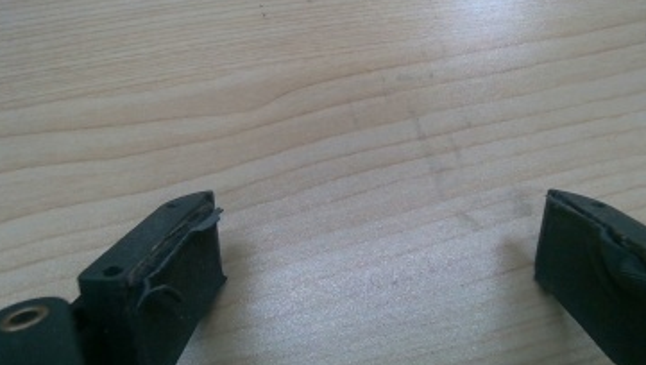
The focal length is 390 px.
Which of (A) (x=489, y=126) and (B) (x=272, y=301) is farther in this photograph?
(A) (x=489, y=126)

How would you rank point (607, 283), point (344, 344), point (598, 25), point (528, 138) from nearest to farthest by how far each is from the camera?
point (607, 283)
point (344, 344)
point (528, 138)
point (598, 25)

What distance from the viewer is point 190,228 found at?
7.8 cm

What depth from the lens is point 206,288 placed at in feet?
0.276

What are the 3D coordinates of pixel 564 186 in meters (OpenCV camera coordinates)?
(0.073, 0.001, 0.114)

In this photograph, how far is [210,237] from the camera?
8.3 centimetres

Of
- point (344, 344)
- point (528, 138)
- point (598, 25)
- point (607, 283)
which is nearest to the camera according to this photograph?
point (607, 283)

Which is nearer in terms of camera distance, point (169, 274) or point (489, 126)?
point (169, 274)

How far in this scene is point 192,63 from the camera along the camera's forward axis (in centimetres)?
14.4

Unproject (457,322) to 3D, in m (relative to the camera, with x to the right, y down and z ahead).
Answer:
(0.034, 0.036, 0.097)

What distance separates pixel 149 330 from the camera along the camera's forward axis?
63 mm

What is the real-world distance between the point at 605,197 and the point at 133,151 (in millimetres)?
146

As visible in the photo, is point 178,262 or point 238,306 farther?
point 238,306

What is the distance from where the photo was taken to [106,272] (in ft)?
0.202

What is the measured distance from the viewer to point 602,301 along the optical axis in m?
0.070

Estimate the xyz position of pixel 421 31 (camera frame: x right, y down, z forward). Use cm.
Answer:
(3.7, -5.7, 14.6)

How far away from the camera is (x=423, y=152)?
0.398 ft

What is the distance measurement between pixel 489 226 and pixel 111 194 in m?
0.112

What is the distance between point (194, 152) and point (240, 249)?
0.037m

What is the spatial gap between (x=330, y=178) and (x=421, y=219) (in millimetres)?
30

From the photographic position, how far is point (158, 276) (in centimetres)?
6.6

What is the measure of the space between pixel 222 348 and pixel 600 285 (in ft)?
0.279

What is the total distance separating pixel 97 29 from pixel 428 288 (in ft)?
0.505
